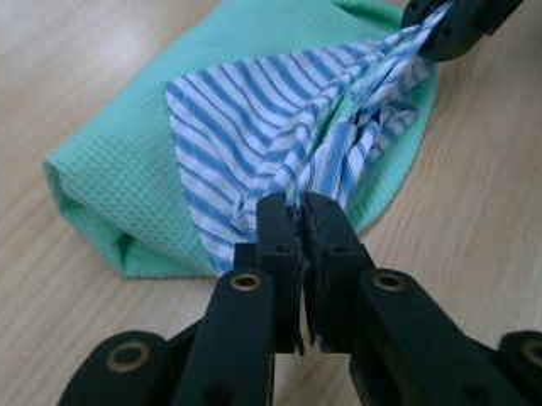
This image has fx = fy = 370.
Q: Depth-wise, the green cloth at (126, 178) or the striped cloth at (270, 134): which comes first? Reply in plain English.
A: Comparing the green cloth at (126, 178) and the striped cloth at (270, 134), the smaller distance from the camera belongs to the green cloth.
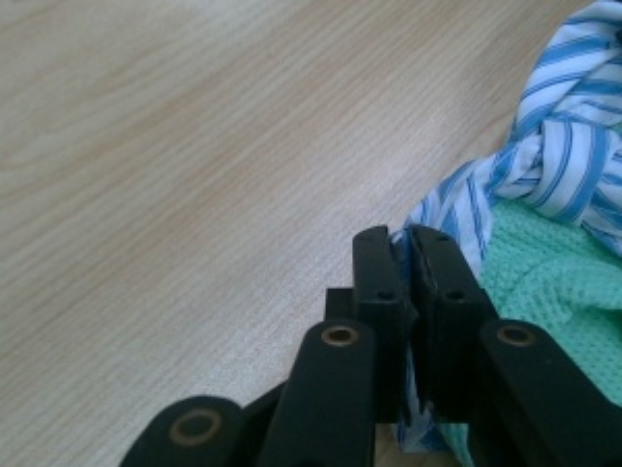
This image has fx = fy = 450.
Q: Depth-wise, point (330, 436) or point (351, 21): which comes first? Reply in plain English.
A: Comparing point (330, 436) and point (351, 21), the smaller distance from the camera belongs to point (330, 436).
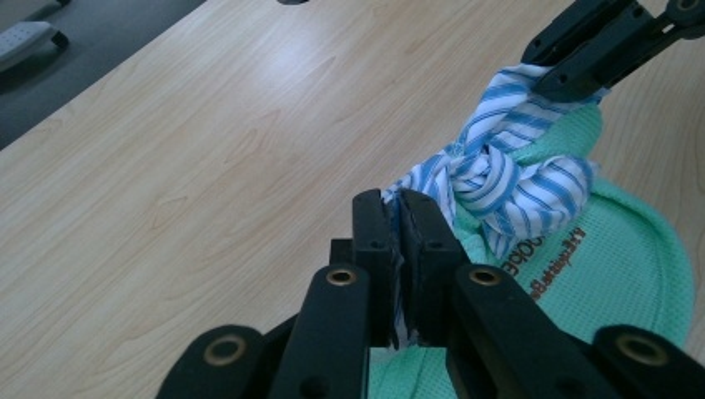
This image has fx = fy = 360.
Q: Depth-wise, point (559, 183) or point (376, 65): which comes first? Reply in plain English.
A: Comparing point (559, 183) and point (376, 65), the smaller distance from the camera belongs to point (559, 183).
